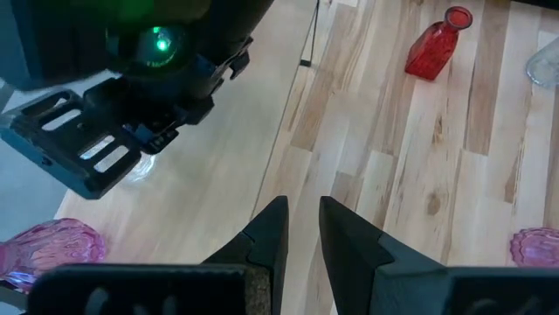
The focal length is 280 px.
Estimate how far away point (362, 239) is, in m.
0.07
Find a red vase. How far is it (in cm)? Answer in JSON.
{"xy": [431, 51], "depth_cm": 43.0}
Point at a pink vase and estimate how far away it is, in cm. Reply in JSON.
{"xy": [61, 241], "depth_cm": 23.4}
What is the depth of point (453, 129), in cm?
45.4
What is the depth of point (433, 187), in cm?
43.2
